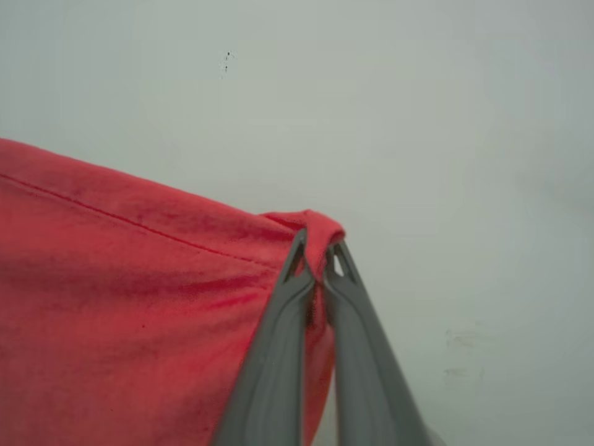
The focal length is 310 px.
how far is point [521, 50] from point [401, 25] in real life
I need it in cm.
19.3
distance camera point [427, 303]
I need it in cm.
62.8
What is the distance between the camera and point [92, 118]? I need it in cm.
57.8
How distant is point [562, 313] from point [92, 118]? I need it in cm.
98.6
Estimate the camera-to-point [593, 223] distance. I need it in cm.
50.3
